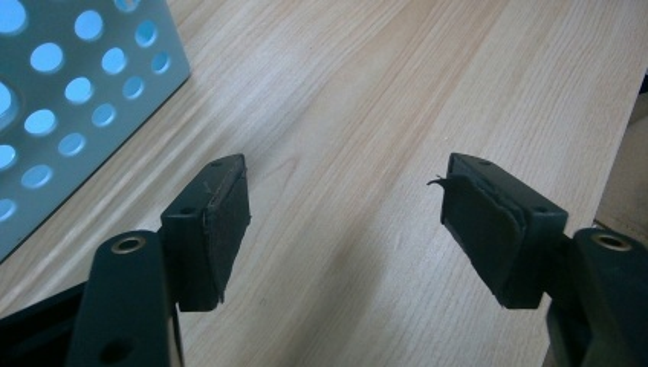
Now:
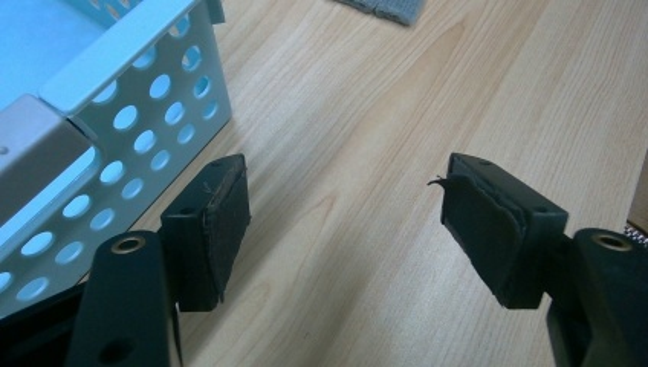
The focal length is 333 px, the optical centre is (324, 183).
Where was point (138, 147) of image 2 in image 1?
[71, 96]
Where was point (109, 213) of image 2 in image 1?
[45, 170]
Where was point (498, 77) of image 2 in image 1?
[479, 37]
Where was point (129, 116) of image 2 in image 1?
[51, 57]
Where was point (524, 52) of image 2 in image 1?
[508, 12]
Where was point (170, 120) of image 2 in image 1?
[109, 68]
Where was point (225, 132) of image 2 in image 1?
[183, 91]
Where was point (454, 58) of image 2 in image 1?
[432, 17]
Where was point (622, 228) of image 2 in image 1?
[600, 195]
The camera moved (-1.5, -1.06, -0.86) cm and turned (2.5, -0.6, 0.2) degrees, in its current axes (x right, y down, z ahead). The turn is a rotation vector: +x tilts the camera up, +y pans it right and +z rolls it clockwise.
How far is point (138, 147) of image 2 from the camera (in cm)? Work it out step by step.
Same point in image 1: (71, 96)
Lens distortion: small
With the camera's turn undone = (71, 96) rotated by (-2.5, 0.6, -0.2) degrees = (79, 113)
Shift in x = 79 - 138 = -59 px
Pixels from centre = 79 - 324 = -245 px
Depth = (focal length × move right - pixels from centre × move ahead) / shift = (333 × (-1.5) - (-245) × (-0.86)) / (-59) = (-499.5 - 210.7) / (-59) = -710.2 / (-59) = 12.0 cm
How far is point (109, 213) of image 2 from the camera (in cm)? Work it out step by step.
Same point in image 1: (45, 170)
Lens distortion: small
With the camera's turn undone = (45, 170) rotated by (-2.5, 0.6, -0.2) degrees = (51, 186)
Shift in x = 51 - 109 = -58 px
Pixels from centre = 51 - 324 = -273 px
Depth = (focal length × move right - pixels from centre × move ahead) / shift = (333 × (-1.5) - (-273) × (-0.86)) / (-58) = (-499.5 - 234.78) / (-58) = -734.28 / (-58) = 12.7 cm
